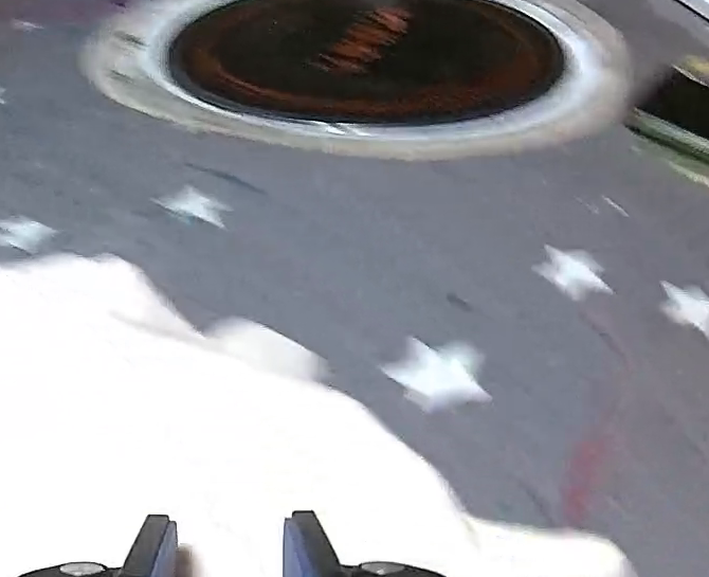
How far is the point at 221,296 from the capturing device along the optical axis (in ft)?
0.847

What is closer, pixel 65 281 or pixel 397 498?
pixel 397 498

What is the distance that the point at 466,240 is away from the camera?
0.286 meters

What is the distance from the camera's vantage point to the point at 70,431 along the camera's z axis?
7.58 inches

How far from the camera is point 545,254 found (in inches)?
11.11

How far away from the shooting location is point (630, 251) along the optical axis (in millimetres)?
286

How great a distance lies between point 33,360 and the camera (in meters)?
0.215

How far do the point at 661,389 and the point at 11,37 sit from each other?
1.440 feet

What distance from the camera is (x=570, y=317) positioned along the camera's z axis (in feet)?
0.838

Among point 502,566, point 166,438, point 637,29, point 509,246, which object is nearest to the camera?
point 502,566

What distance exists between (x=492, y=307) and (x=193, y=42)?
27.8 cm

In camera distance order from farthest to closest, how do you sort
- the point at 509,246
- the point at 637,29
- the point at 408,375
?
the point at 637,29, the point at 509,246, the point at 408,375

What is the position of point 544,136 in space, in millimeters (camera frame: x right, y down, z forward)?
(90, -71, 356)

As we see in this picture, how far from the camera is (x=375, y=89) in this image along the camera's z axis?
15.52 inches

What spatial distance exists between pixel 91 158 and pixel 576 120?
0.231m

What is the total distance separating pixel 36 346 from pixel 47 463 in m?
0.056

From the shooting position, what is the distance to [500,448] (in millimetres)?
212

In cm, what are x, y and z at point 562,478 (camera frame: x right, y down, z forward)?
(5.7, 5.0, 20.4)

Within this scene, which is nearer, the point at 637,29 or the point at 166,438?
the point at 166,438

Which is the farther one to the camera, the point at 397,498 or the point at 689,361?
the point at 689,361

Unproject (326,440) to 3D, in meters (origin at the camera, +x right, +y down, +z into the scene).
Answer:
(-0.006, 0.034, 0.176)

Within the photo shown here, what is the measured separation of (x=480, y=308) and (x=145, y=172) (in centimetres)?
15.4

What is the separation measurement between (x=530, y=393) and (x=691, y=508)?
5.9 cm
